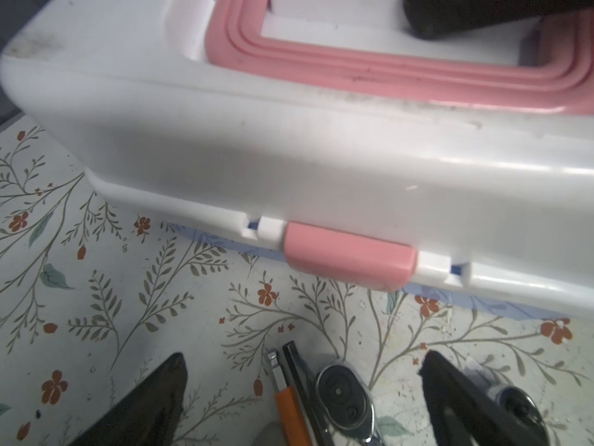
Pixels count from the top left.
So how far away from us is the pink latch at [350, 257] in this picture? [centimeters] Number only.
9
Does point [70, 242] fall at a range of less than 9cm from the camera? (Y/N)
N
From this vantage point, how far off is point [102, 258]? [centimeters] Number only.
19
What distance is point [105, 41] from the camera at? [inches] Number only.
3
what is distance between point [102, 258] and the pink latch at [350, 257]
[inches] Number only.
8
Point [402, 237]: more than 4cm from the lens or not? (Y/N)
Y
